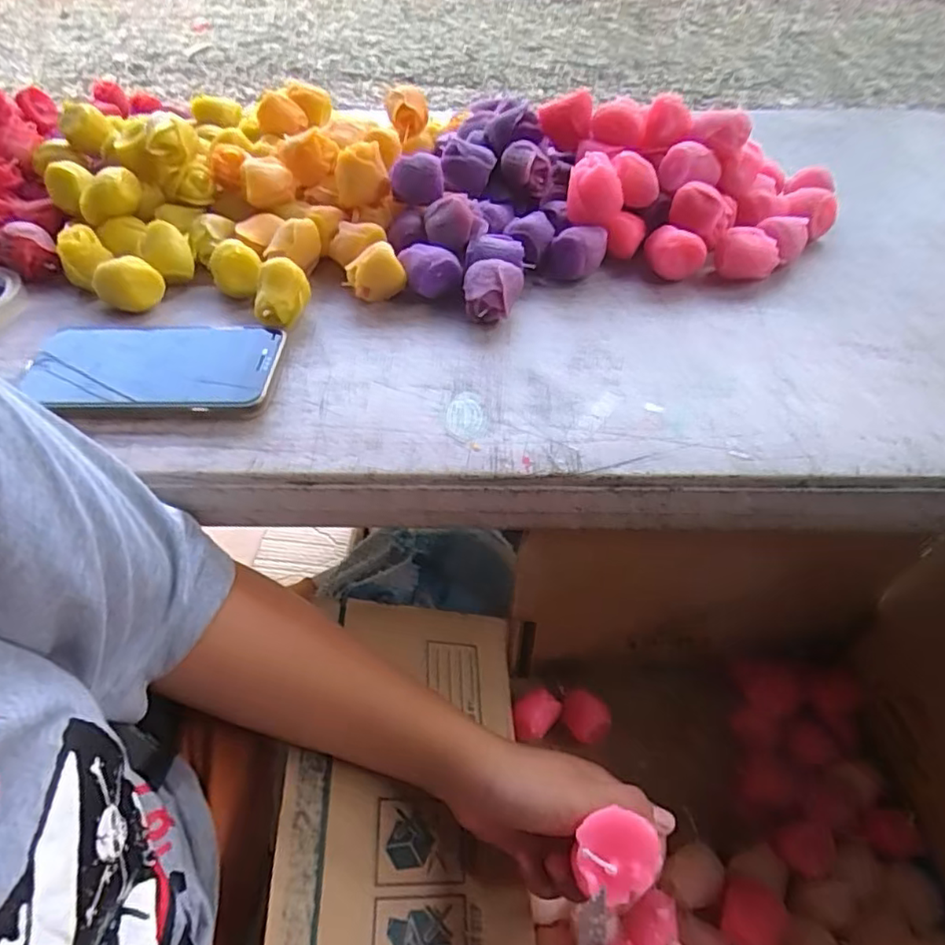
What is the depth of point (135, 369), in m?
0.380
